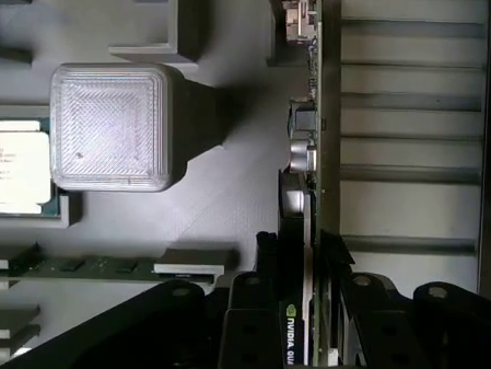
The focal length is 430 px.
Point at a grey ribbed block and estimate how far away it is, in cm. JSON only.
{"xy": [115, 128], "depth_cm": 9.4}
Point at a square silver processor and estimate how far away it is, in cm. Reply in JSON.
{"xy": [13, 166], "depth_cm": 22.8}
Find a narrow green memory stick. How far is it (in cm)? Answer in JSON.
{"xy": [82, 268], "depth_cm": 22.5}
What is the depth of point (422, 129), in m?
0.232
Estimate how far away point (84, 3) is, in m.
0.236
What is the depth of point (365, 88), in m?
0.234
